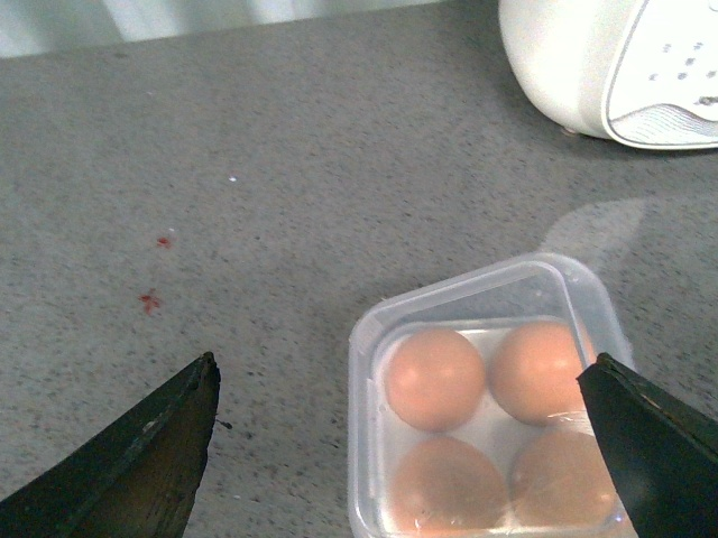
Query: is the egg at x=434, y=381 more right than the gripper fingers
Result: Yes
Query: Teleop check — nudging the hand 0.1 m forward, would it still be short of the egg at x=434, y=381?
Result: No
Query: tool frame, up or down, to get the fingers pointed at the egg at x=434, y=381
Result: Down
